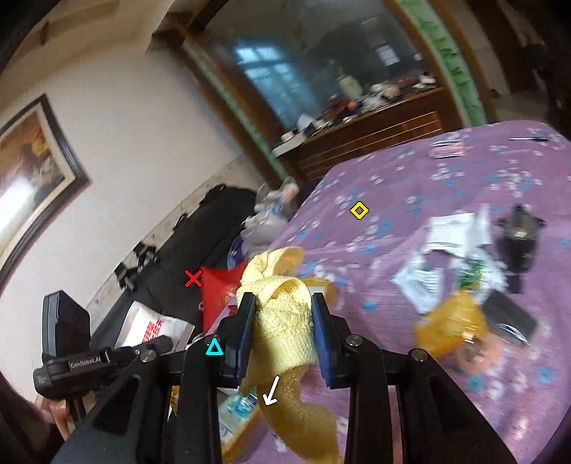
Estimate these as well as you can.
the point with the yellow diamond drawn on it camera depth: 18.8 inches
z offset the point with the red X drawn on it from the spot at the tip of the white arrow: 42.9 inches
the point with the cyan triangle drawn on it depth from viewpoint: 2.9 inches
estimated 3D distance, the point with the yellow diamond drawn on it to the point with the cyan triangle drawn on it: 18.2 inches
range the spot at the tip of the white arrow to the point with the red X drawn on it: 47.6 inches
